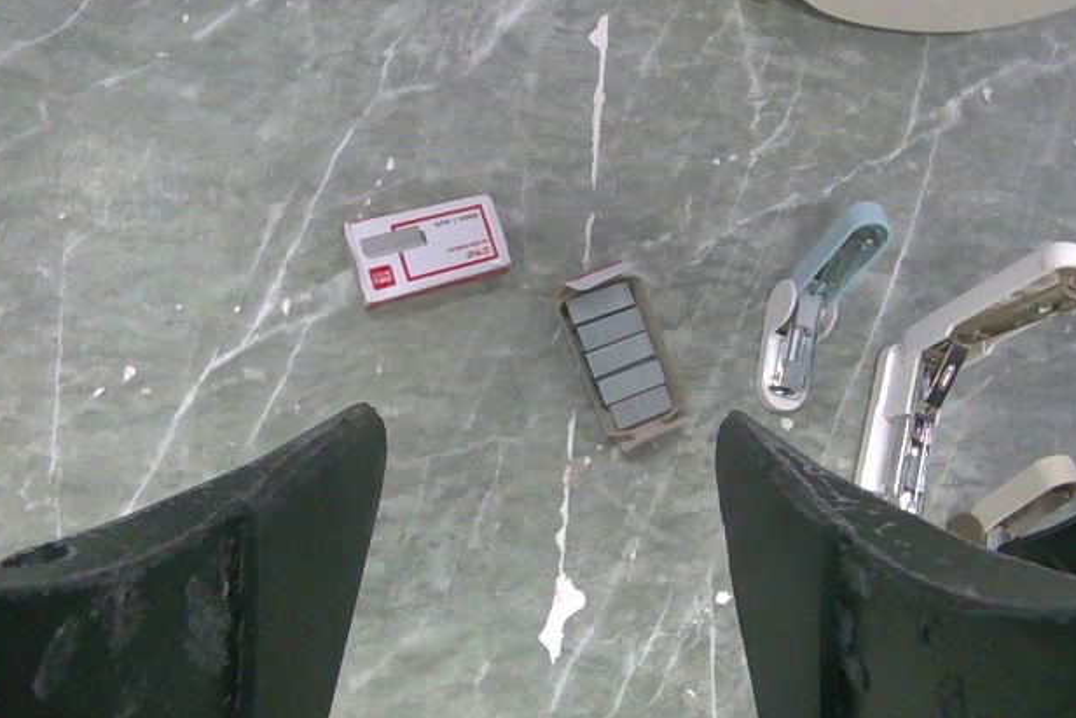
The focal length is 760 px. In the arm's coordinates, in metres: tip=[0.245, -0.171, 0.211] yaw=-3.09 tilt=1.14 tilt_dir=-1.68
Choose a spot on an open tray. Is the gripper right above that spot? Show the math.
Open tray: pixel (620, 360)
Going straight down, the gripper lands at: (415, 466)
Gap right in the picture ≈ 0.094 m
Gap up in the picture ≈ 0.052 m
Picture right, in the arm's axes = (cos(yaw), sin(yaw)) = (cos(-3.09), sin(-3.09)) = (-0.999, -0.052)
Picture up, in the arm's axes = (-sin(yaw), cos(yaw)) = (0.052, -0.999)
Move = gap right * picture right + gap up * picture up = 0.094 * (-0.999, -0.052) + 0.052 * (0.052, -0.999) = (-0.091, -0.057) m
Target = tip + move = (0.245, -0.171) + (-0.091, -0.057) = (0.154, -0.228) m
Length of the move = sqrt((-0.091)^2 + (-0.057)^2) = 0.107 m
Lined up (within 0.02 m)? 0.107 >= 0.02, so no
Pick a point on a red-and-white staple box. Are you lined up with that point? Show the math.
Red-and-white staple box: pixel (427, 250)
Going straight down, the gripper lands at: (415, 466)
Gap right in the picture ≈ -0.002 m
Gap up in the picture ≈ 0.095 m
Picture right, in the arm's axes = (cos(yaw), sin(yaw)) = (cos(-3.09), sin(-3.09)) = (-0.999, -0.052)
Picture up, in the arm's axes = (-sin(yaw), cos(yaw)) = (0.052, -0.999)
Move = gap right * picture right + gap up * picture up = -0.002 * (-0.999, -0.052) + 0.095 * (0.052, -0.999) = (0.007, -0.095) m
Target = tip + move = (0.245, -0.171) + (0.007, -0.095) = (0.252, -0.266) m
Length of the move = sqrt(0.007^2 + (-0.095)^2) = 0.095 m
Lined up (within 0.02 m)? 0.095 >= 0.02, so no
